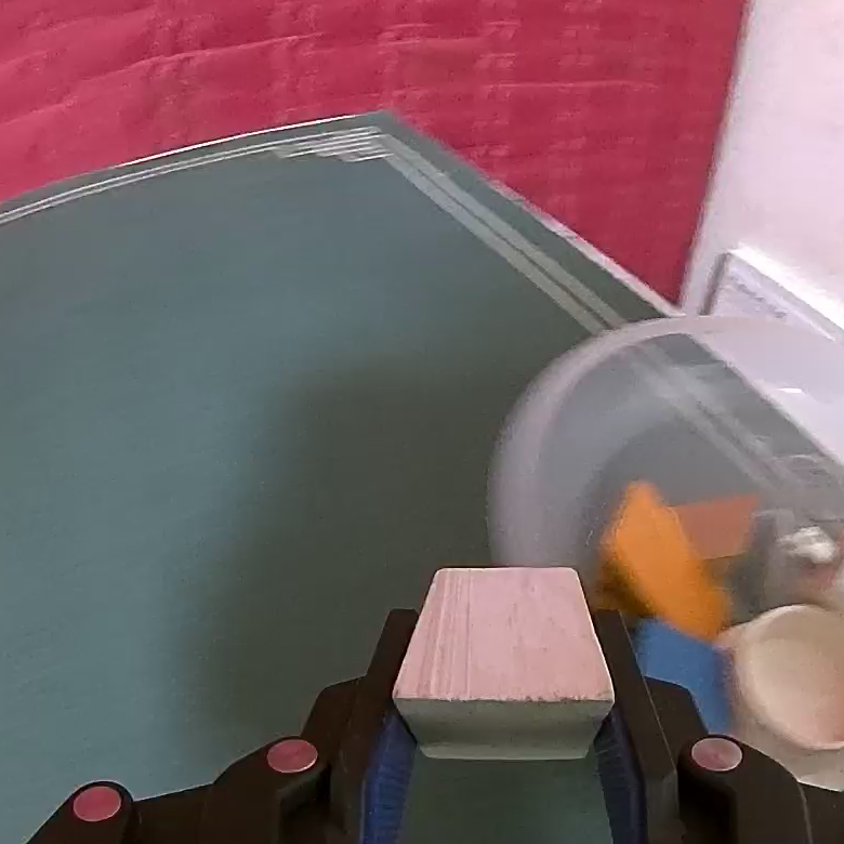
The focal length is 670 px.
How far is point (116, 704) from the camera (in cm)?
16.5
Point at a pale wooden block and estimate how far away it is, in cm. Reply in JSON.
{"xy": [503, 673], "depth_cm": 9.8}
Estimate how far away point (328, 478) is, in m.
0.239
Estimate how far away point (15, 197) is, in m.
0.379
